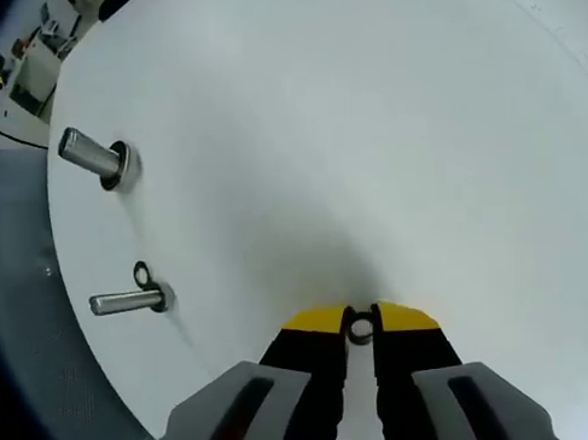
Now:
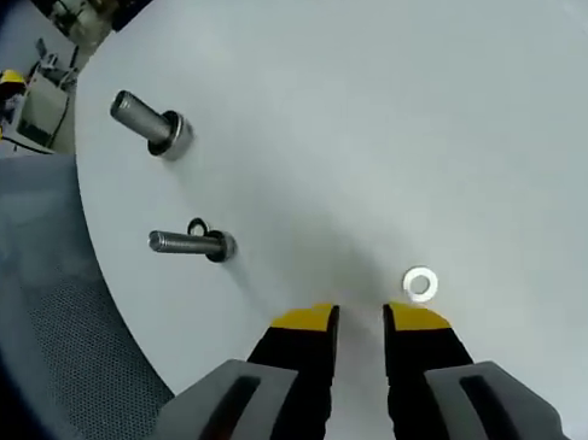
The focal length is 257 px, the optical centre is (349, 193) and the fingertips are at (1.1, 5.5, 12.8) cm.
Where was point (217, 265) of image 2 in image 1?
[159, 315]
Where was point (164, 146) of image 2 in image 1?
[114, 181]
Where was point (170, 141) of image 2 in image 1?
[119, 176]
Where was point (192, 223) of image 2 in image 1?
[136, 267]
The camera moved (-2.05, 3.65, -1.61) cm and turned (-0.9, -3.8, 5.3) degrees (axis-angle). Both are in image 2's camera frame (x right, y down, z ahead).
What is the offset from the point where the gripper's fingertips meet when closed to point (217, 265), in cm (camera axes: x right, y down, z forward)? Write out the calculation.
In image 1: (159, 315)
Lens distortion: too large to triangulate
Depth ≈ 14.4 cm
Right of the camera ≈ -8.4 cm
Down from the camera ≈ 4.6 cm
From the fingertips = (right, down, depth) − fingertips = (-8.4, 4.6, 14.4) − (1.1, 5.5, 12.8) = (-9.5, -0.9, 1.6) cm
Would the fingertips close on that exact spot? no
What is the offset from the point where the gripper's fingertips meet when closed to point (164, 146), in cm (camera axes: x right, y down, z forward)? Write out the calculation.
In image 1: (114, 181)
Lens distortion: too large to triangulate
Depth ≈ 14.0 cm
Right of the camera ≈ -12.6 cm
Down from the camera ≈ -3.2 cm
From the fingertips = (right, down, depth) − fingertips = (-12.6, -3.2, 14.0) − (1.1, 5.5, 12.8) = (-13.7, -8.7, 1.2) cm
Would the fingertips close on that exact spot? no
